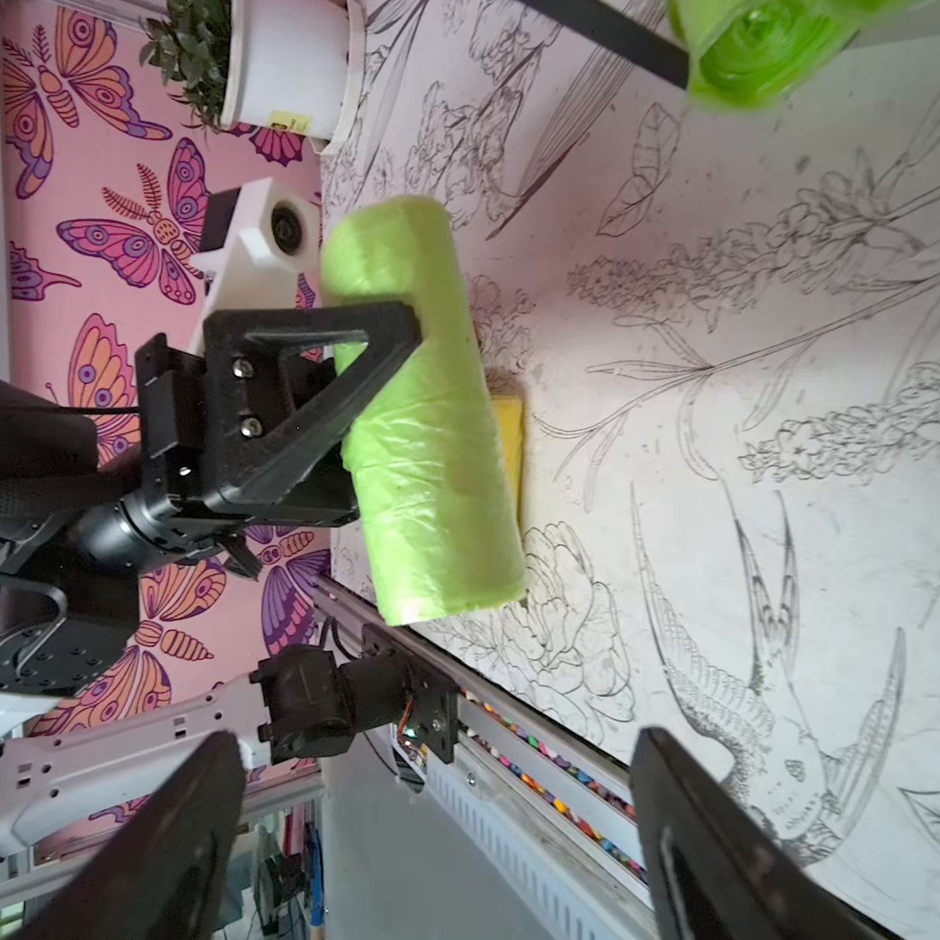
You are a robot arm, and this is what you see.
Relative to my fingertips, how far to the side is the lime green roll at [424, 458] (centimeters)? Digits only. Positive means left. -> +0.4
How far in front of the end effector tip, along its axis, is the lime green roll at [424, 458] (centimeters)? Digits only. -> 8.8
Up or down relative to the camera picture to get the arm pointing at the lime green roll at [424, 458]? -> up
